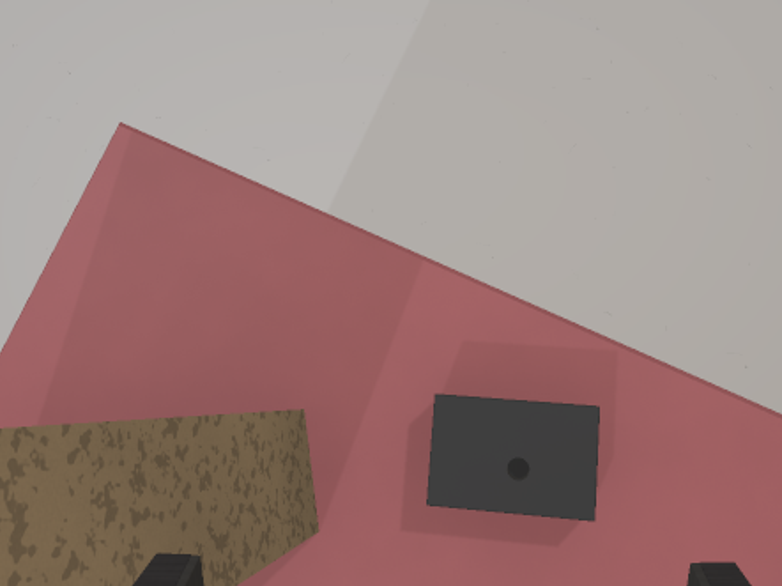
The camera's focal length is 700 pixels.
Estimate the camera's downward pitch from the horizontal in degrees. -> 76
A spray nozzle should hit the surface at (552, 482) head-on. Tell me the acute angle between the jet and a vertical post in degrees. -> 0
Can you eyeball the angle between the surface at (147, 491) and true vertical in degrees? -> 0
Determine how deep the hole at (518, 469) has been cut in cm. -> 0.9
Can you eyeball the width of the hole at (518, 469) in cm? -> 0.8
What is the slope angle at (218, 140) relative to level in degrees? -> 0
